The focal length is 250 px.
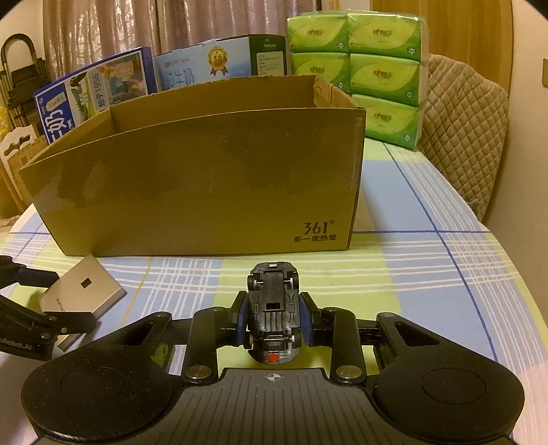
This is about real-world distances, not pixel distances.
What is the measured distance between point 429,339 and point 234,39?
465 millimetres

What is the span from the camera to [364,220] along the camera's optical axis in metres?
0.262

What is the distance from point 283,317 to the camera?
0.397ft

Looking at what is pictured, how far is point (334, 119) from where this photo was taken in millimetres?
148

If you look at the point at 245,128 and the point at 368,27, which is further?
the point at 368,27

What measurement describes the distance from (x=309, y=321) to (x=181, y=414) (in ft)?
0.215

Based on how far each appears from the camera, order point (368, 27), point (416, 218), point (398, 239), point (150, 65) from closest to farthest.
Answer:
point (398, 239)
point (416, 218)
point (368, 27)
point (150, 65)

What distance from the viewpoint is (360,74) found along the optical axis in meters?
0.369

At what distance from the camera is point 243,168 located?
17.3cm

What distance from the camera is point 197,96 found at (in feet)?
1.036

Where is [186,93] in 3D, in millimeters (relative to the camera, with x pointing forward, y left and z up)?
(312, 126, 207)

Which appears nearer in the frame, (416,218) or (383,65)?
(416,218)

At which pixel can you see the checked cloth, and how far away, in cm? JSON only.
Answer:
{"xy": [428, 274], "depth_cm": 19.8}

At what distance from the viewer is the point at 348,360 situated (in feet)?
0.203

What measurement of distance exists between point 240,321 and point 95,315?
0.169 m

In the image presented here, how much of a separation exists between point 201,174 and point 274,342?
0.124 meters

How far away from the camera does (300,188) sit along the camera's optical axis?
7.27 inches

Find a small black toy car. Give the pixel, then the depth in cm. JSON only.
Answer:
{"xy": [273, 308], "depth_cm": 12.5}

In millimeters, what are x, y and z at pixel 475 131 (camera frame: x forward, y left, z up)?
(488, -546, 284)
